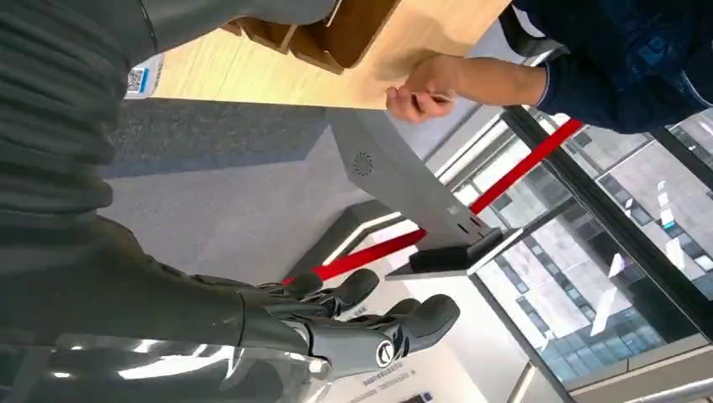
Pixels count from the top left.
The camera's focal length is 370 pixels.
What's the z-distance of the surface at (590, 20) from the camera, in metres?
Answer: 0.66 metres
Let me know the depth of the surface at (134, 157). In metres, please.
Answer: 1.39 metres
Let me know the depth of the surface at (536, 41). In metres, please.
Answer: 0.87 metres
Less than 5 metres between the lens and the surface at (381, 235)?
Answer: Yes
